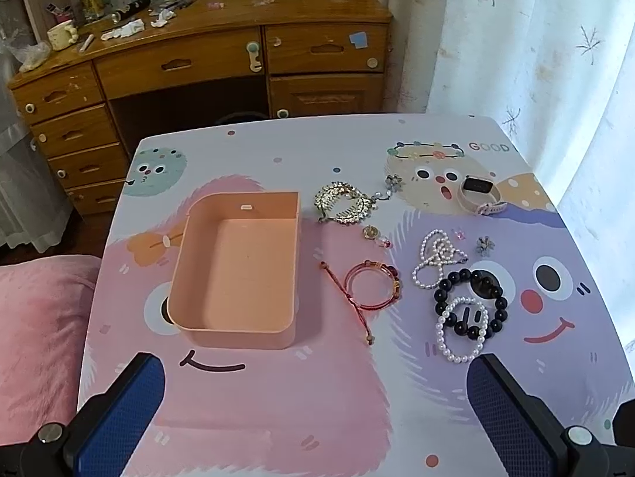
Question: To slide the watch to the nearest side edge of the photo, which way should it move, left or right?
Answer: Right.

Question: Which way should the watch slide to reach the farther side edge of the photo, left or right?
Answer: Left.

